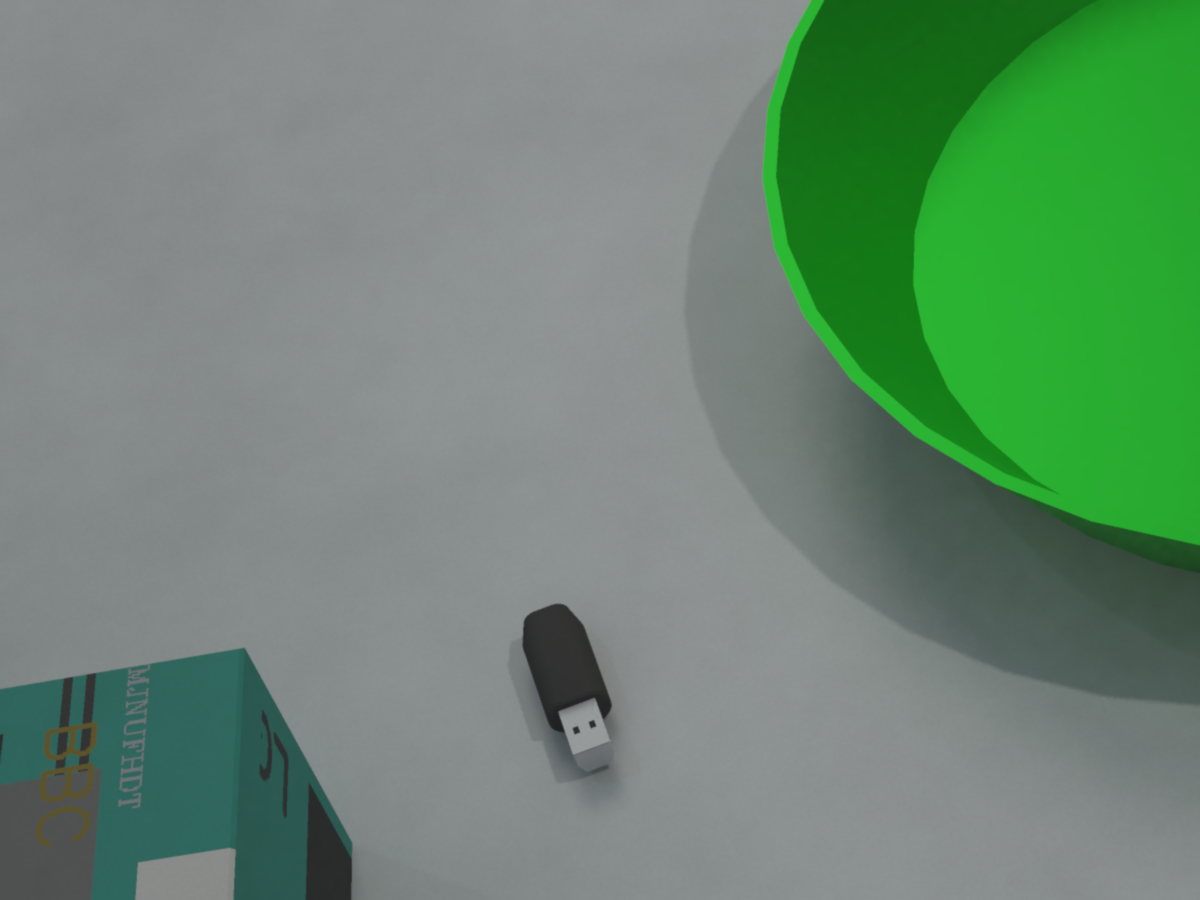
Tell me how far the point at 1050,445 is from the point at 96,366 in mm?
234

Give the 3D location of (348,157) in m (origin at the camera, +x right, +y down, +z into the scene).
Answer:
(-0.063, -0.073, 0.739)

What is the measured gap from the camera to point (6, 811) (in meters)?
0.542

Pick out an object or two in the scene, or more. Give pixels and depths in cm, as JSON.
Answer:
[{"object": "plug", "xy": [569, 682], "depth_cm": 60.9}]

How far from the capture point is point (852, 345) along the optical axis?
61.0 centimetres

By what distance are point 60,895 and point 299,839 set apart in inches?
2.23

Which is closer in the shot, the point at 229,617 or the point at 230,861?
the point at 230,861

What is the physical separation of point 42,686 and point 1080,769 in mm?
202

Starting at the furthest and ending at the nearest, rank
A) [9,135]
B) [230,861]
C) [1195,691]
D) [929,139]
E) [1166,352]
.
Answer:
[9,135], [929,139], [1166,352], [1195,691], [230,861]

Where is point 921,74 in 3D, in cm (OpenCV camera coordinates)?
(7.5, -8.7, 68.7)

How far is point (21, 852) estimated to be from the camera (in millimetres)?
536

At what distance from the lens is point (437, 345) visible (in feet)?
2.269

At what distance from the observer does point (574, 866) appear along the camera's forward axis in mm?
594

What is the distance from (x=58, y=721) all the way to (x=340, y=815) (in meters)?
0.082

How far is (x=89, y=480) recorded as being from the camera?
690mm

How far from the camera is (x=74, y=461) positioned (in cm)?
69.5

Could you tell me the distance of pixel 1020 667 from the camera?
1.967 ft
